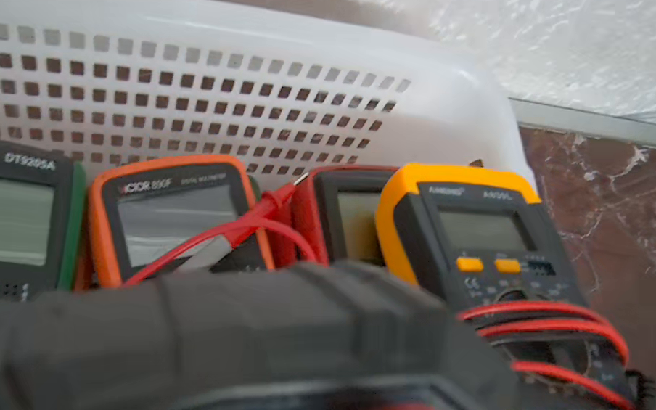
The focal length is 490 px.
**In the actual world, point (409, 143) is how far from point (428, 166) in m?**
0.082 m

**how far between point (349, 90) and point (511, 264)
In m, please.**
0.122 m

**I'd like the distance from the camera to point (349, 90). In m, please.**
0.283 m

**Point (33, 137) is how far from the camera in m?**
0.240 m

**How far is it from point (23, 26) over to point (33, 137) in m?**
0.060 m

**Given point (409, 143) and point (23, 26), return the one farther from the camera.**
Point (409, 143)

**Does point (511, 264) fall at a range of less than 0.1 m from the camera?**
Nope

